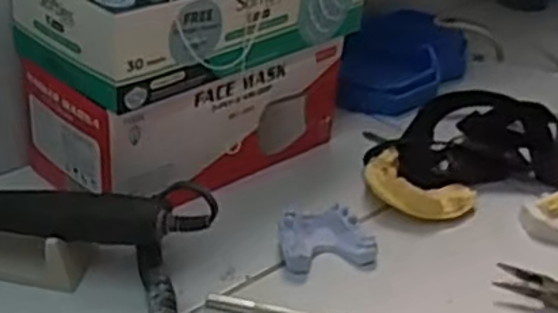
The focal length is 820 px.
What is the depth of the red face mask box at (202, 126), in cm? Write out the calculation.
Edges: (28, 130), (335, 110)
Real size: about 21.1 cm
Apparent size = sqrt((335 - 28)^2 + (130 - 110)^2) = 308 px
Distance from the camera = focal length * real size / apparent size = 820 * 21.1 / 308 = 56.2 cm
